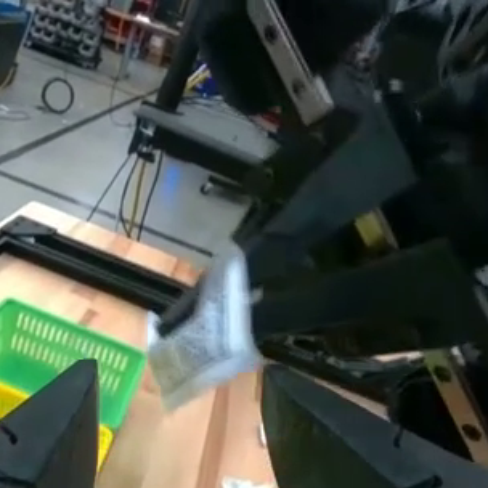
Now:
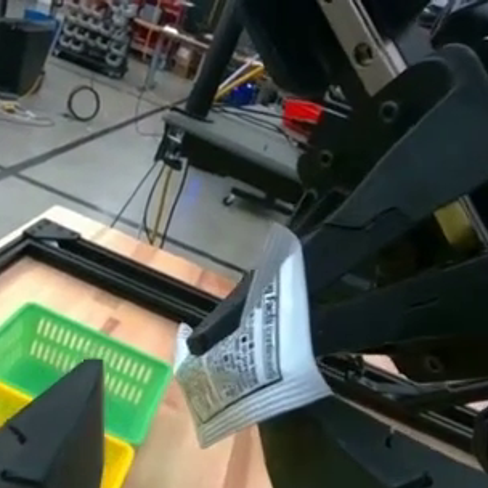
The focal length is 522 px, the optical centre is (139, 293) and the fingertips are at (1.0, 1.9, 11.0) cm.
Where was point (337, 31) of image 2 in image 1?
[278, 66]
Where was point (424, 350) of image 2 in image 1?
[345, 332]
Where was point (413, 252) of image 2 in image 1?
[337, 252]
